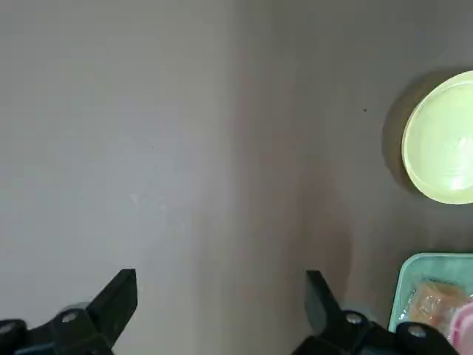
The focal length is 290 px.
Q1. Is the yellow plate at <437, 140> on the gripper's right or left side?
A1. right

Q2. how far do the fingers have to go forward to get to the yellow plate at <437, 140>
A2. approx. 27.0 cm

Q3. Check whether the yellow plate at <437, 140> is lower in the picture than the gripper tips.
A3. no

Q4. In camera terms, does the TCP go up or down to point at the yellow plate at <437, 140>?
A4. up

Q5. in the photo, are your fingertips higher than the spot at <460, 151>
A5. no

